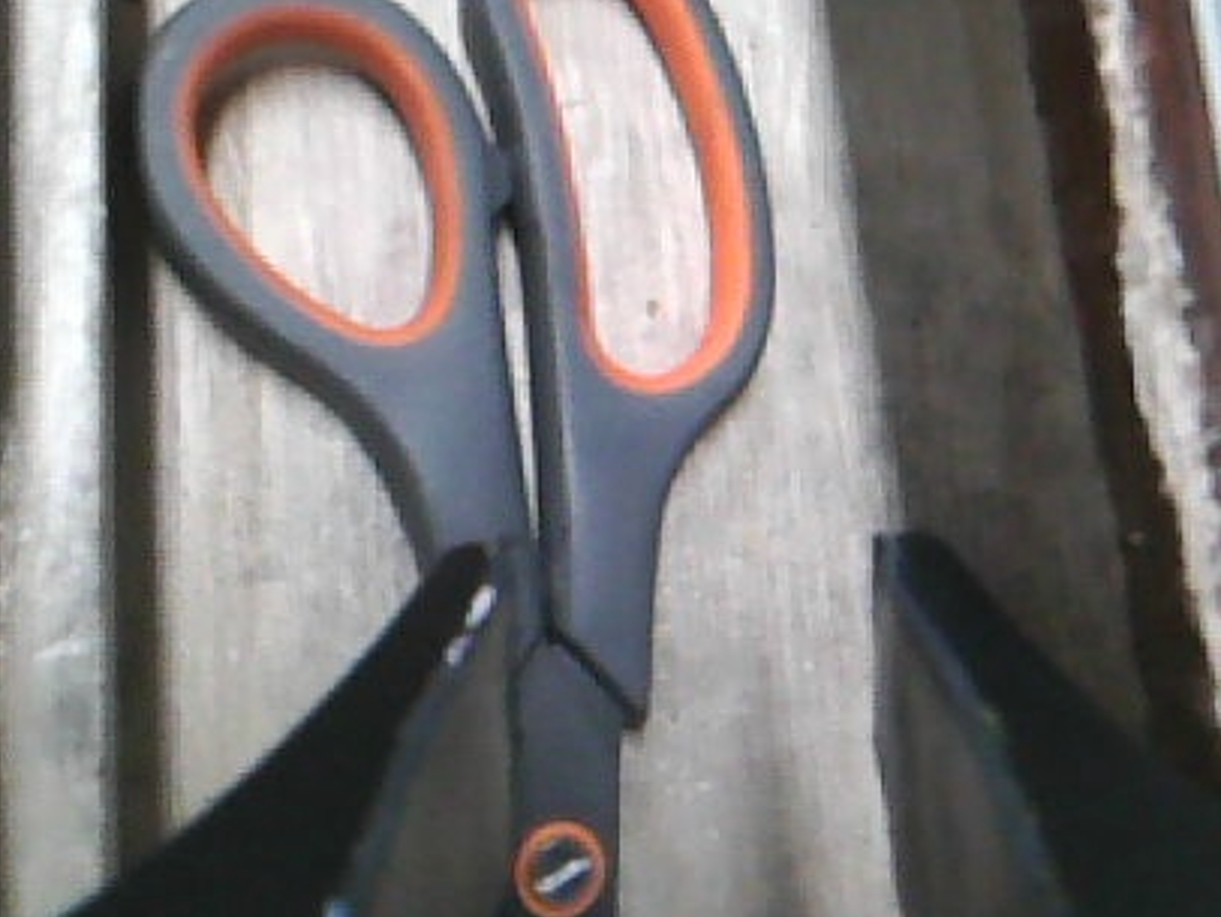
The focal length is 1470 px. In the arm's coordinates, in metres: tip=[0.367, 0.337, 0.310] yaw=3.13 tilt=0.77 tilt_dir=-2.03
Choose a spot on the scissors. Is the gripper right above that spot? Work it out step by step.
Scissors: at (581, 518)
Spot straight below the gripper: (504, 680)
Offset right in the picture ≈ 0.006 m
Offset up in the picture ≈ 0.018 m
Picture right, in the arm's axes = (cos(yaw), sin(yaw)) = (cos(3.13), sin(3.13)) = (-1.000, 0.012)
Picture up, in the arm's axes = (-sin(yaw), cos(yaw)) = (-0.012, -1.000)
Move = offset right × picture right + offset up × picture up = 0.006 × (-1.000, 0.012) + 0.018 × (-0.012, -1.000) = (-0.006, -0.018) m
Goal = tip + move = (0.367, 0.337) + (-0.006, -0.018) = (0.361, 0.319) m
Length of the move = √((-0.006)² + (-0.018)²) = 0.019 m
Lined up (within 0.02 m)? 0.019 < 0.02, so yes
